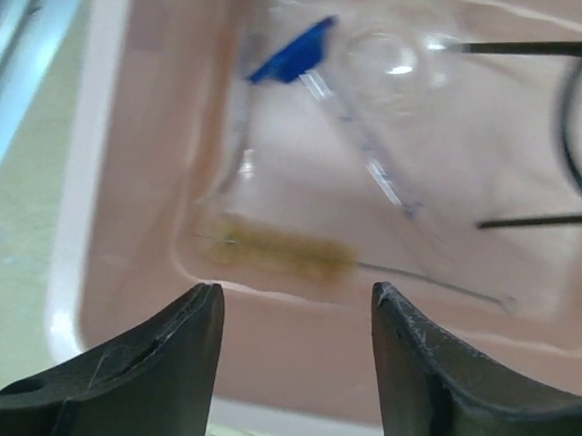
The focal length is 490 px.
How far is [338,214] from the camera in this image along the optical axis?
1.000 ft

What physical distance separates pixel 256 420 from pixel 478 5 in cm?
23.1

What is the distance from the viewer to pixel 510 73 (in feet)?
0.952

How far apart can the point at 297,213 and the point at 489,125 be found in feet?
0.430

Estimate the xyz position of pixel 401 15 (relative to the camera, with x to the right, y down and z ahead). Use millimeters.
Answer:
(65, -119, 280)

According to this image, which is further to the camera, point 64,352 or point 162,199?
point 162,199

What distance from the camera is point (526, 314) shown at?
0.316 metres

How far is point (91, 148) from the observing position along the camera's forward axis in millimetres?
159

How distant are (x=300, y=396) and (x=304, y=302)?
0.128 m

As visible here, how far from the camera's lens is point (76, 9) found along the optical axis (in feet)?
0.980

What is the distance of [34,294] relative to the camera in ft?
1.052

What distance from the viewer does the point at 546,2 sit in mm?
234

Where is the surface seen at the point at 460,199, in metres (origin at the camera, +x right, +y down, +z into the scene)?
(0.108, -0.012, 0.303)

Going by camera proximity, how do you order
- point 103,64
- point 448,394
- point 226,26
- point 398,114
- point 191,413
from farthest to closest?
point 398,114 > point 226,26 > point 103,64 > point 191,413 > point 448,394

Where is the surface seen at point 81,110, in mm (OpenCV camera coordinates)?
(-66, -34, 157)

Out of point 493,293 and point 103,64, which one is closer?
point 103,64

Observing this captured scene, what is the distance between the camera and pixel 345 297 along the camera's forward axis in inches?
12.50

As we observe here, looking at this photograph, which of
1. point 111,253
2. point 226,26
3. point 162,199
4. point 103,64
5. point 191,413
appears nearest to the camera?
point 191,413

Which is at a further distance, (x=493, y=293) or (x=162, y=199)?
(x=493, y=293)

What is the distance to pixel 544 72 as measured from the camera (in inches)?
11.40

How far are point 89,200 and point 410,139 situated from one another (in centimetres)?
19.8

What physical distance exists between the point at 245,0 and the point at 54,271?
0.598 ft

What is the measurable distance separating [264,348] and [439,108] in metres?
0.178
